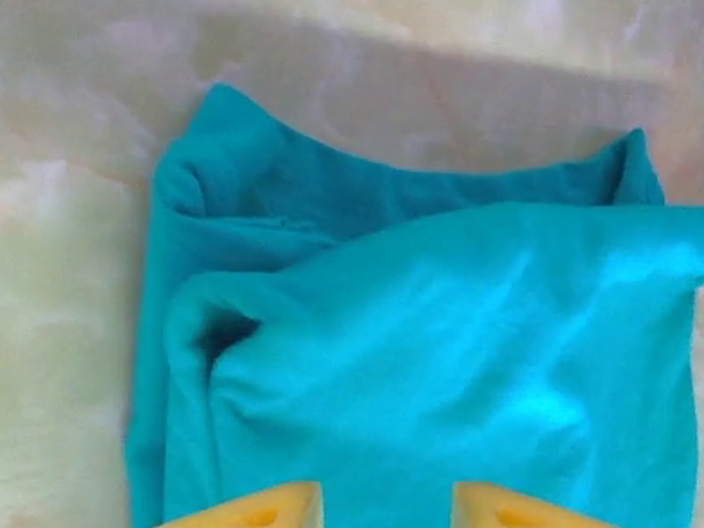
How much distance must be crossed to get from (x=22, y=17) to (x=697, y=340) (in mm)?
298

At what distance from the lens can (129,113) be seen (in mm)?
140

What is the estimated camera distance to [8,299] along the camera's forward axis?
13.3 centimetres

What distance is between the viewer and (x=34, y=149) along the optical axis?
131mm

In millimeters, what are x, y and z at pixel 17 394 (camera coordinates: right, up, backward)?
(-64, -25, -137)

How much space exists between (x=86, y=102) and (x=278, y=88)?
0.140ft

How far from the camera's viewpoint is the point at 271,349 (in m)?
0.142

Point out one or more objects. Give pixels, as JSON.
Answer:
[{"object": "tee", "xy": [432, 362]}]

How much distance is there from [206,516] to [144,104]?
0.295ft

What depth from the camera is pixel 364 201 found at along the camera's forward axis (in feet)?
0.581

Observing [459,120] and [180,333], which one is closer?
[180,333]

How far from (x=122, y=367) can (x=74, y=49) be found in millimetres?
64

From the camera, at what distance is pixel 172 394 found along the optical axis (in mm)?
145

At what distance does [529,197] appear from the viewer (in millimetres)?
215

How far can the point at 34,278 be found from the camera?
13.5 centimetres

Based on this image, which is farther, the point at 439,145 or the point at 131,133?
the point at 439,145

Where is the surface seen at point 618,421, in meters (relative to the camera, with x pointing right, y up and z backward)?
(0.088, -0.052, -0.229)

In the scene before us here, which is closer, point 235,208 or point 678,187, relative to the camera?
point 235,208
